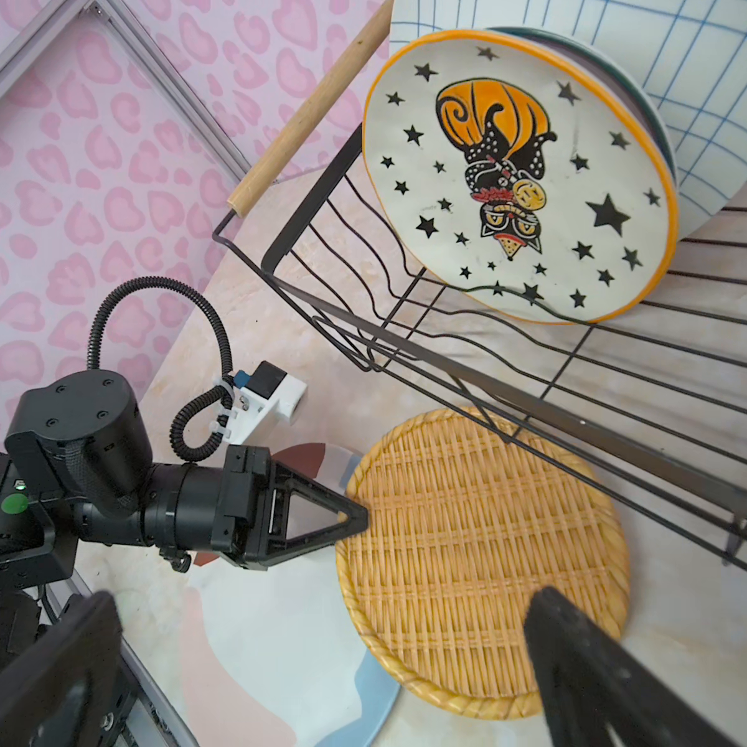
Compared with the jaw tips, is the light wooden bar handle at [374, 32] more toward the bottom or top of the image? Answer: top
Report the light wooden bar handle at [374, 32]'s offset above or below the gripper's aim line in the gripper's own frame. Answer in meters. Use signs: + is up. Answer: 0.167
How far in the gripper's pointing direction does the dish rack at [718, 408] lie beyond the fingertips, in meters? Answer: 0.151
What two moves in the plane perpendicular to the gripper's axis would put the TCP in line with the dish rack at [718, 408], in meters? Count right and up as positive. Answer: (0.242, -0.041)
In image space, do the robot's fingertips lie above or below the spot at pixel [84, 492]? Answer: below
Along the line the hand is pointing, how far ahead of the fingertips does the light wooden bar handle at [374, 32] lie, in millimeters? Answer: 358
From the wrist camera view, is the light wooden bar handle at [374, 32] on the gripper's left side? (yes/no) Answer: no
